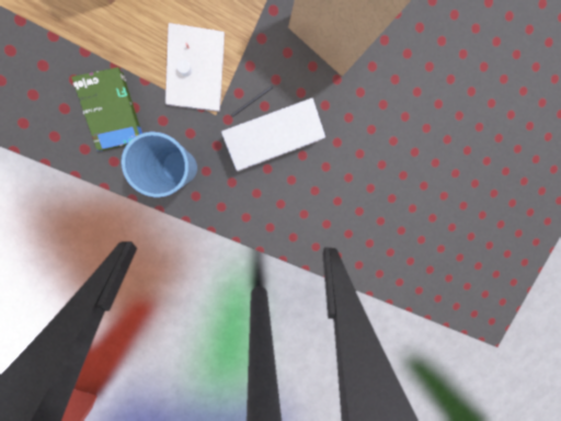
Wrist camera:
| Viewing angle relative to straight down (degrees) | 10° |
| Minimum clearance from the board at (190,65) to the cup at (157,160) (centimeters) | 6 centimetres |
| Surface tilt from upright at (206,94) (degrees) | 90° |
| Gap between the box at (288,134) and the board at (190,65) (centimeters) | 3 centimetres |
